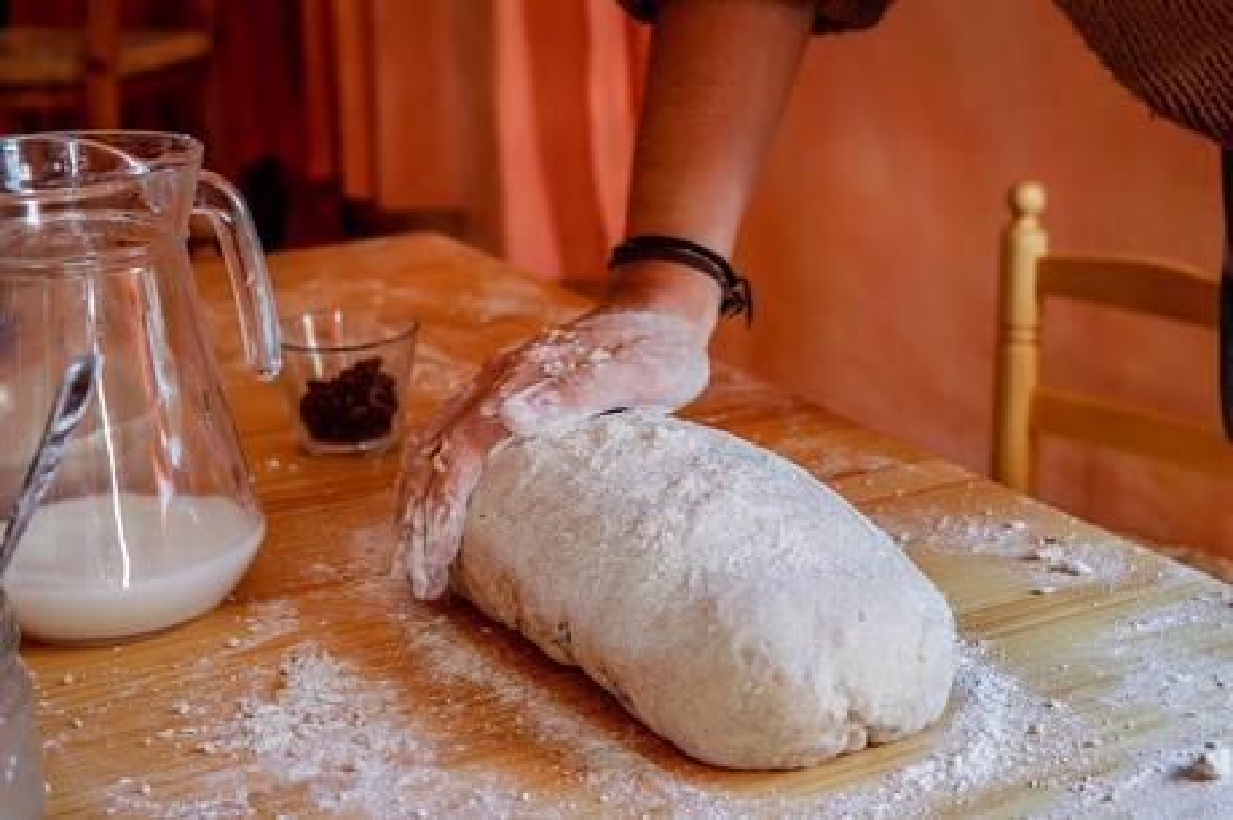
[request] For this photo, is the small glass bowl or the bread dough located at (711,590) closer to the camera?
[reply] the bread dough
[request] i need the depth for the black leather bracelet
[reply] approx. 1.45 meters
[request] depth of pixel (778,550)
[reply] approx. 1.16 meters
[request] Tell me how far into the scene pixel (786,590) sits, measured from the camera.
[reply] approx. 1.14 meters
[request] Not the pixel distance, the real one: how far is the black leather bracelet located at (692,261) from the bread dough located at (711,590)?
[reply] approx. 0.34 meters
